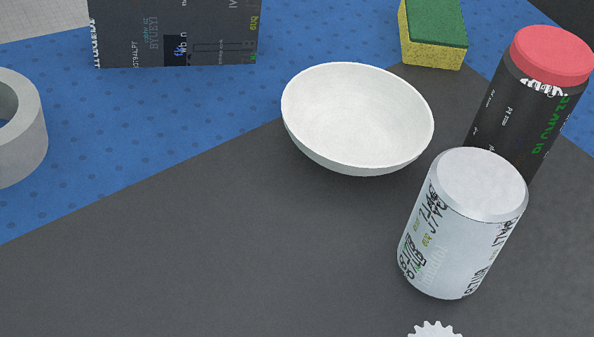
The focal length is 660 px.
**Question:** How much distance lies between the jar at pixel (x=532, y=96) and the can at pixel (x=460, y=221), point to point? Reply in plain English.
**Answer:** About 144 mm.

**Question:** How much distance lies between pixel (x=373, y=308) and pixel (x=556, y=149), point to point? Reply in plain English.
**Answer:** About 293 mm.

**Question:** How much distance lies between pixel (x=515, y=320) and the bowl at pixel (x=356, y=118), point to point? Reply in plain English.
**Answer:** About 249 mm.

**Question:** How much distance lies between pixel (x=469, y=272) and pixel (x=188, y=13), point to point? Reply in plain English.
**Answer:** About 363 mm.

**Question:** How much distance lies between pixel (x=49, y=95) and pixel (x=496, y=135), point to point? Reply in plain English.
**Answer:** About 424 mm.

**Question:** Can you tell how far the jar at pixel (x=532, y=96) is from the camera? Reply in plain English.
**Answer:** Roughly 537 mm from the viewpoint.

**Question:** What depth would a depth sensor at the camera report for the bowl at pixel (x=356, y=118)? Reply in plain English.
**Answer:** It's roughly 666 mm from the lens.

